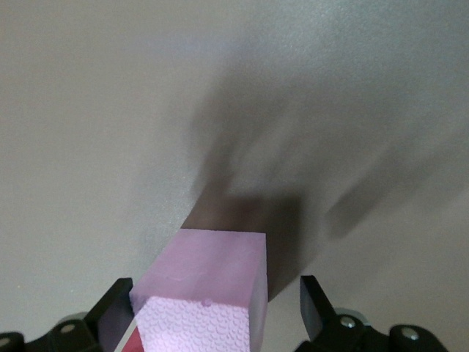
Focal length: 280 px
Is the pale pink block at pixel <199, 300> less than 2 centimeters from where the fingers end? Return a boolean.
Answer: false
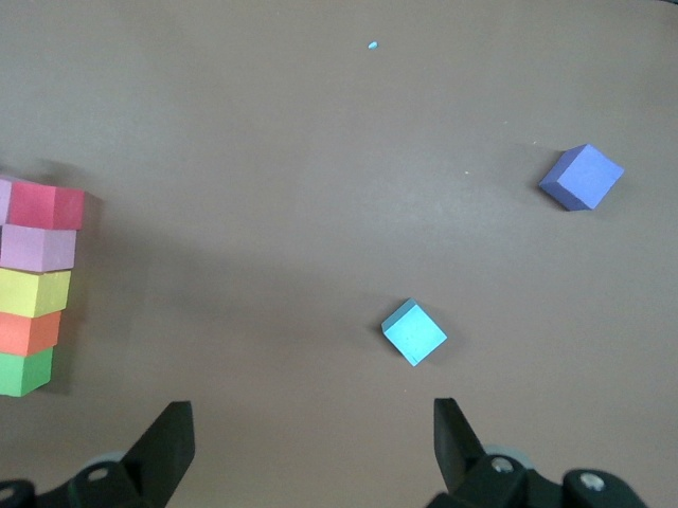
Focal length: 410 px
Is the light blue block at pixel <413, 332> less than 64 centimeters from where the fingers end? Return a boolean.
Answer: true
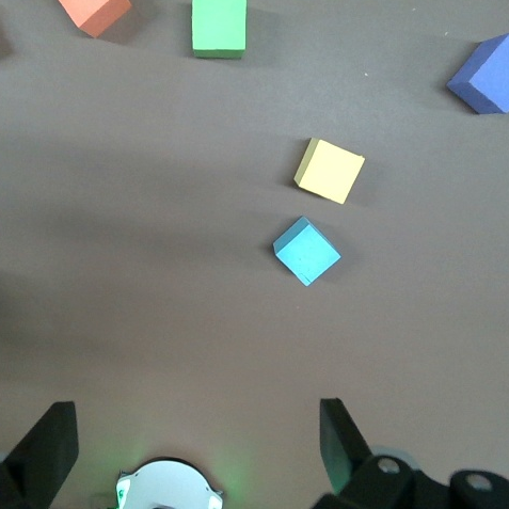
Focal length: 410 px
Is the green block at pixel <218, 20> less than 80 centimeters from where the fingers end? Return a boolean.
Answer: true
